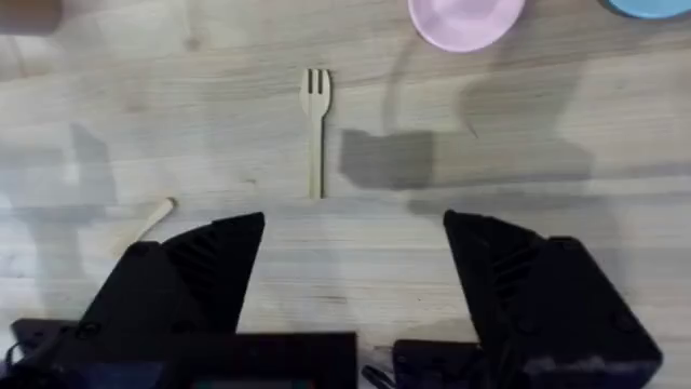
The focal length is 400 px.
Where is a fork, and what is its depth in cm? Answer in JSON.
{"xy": [314, 123], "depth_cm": 33.5}
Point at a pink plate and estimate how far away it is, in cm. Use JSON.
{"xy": [465, 19], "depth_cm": 27.9}
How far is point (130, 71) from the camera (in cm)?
36.6
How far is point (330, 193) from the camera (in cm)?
35.3
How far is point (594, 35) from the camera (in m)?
0.268
